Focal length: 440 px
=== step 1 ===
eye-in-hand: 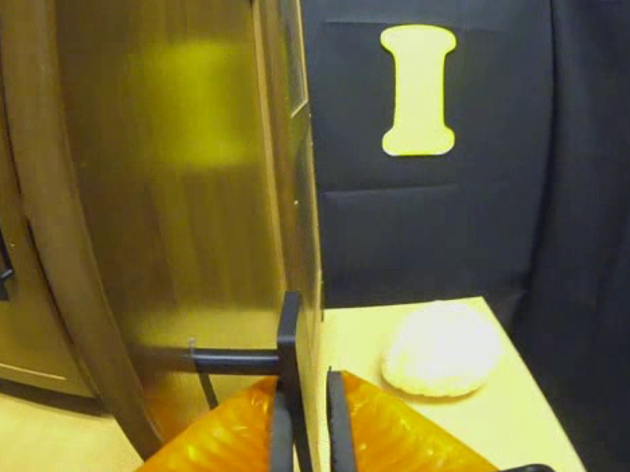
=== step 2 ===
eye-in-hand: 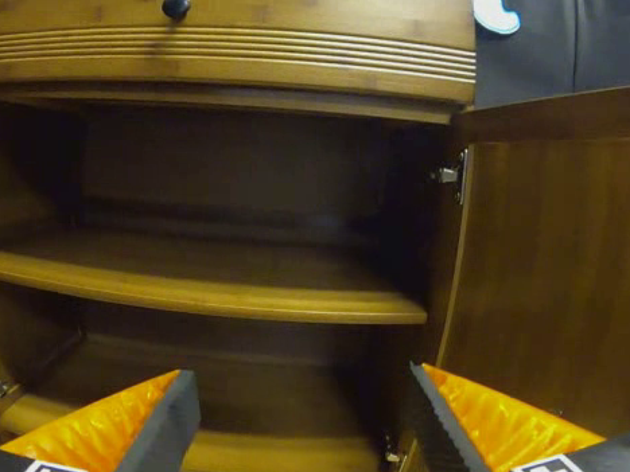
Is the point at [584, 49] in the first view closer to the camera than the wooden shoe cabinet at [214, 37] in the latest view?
No.
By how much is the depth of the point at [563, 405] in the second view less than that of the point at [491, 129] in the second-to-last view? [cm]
70.3
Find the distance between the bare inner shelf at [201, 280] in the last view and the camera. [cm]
48.8
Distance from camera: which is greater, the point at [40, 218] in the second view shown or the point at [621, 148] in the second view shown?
point at [40, 218] in the second view shown
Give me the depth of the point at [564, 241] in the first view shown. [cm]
97.1
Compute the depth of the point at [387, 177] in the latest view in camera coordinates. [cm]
77.5
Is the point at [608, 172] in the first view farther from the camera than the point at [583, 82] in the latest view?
No.
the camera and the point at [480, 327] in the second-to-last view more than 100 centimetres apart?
No.
